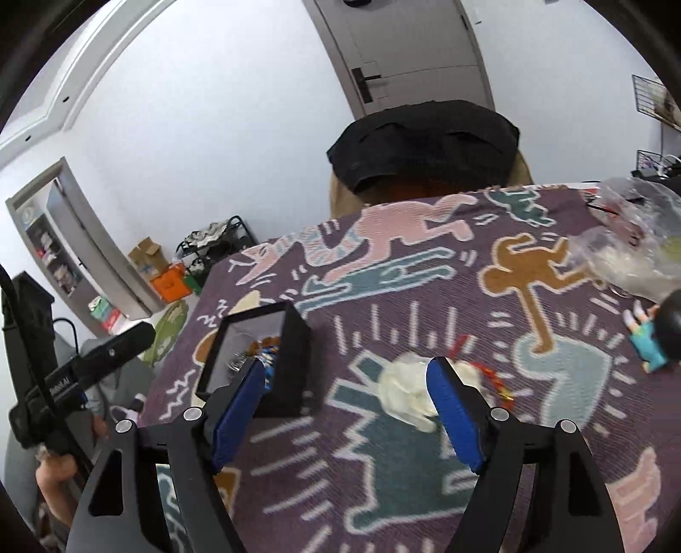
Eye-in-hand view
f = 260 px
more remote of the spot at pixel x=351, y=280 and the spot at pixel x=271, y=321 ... the spot at pixel x=351, y=280
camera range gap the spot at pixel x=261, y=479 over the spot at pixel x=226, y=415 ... 126 millimeters
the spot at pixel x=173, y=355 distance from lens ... 381 millimeters
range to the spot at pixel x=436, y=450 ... 177 millimeters
